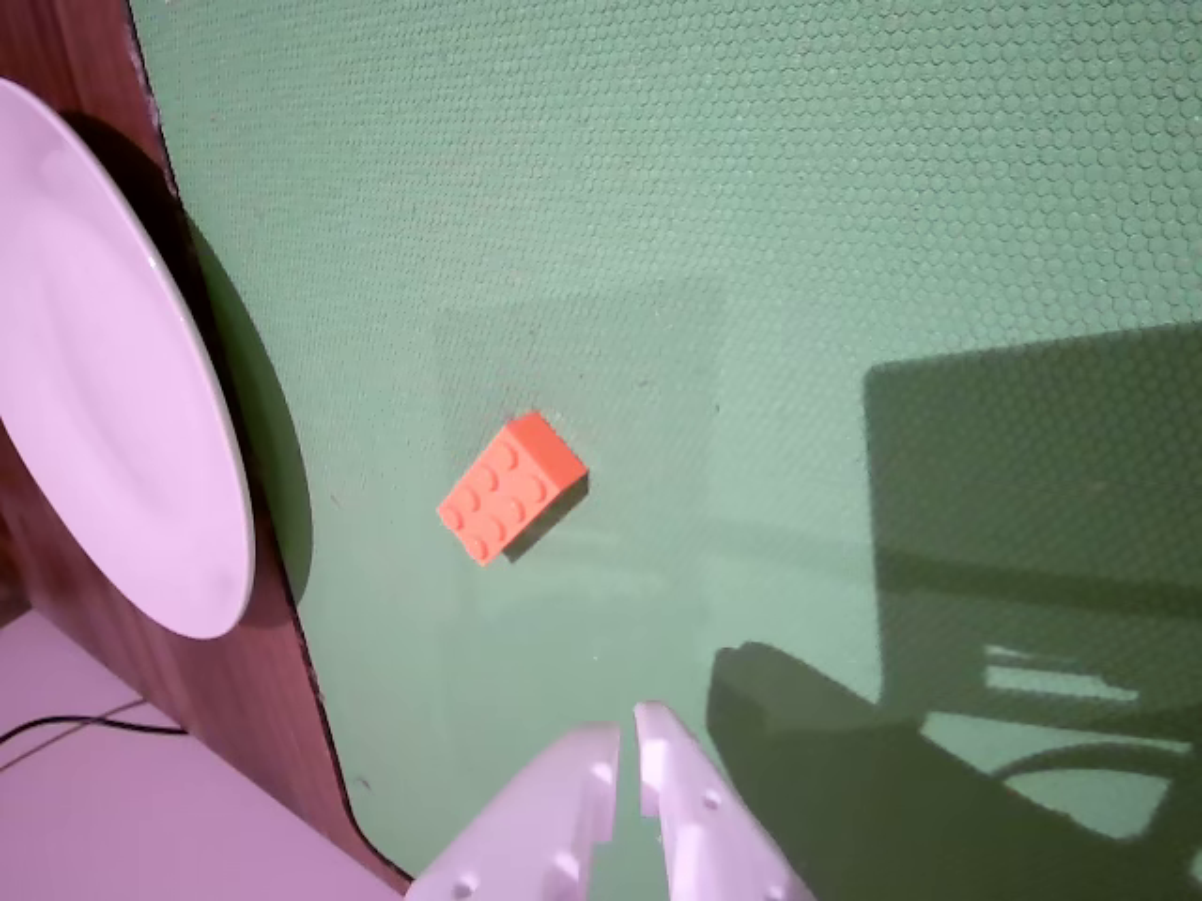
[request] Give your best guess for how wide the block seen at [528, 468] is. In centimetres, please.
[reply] Around 1.8 centimetres, I'd say.
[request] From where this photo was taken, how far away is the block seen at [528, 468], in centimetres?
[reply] I'd estimate 13.2 centimetres.
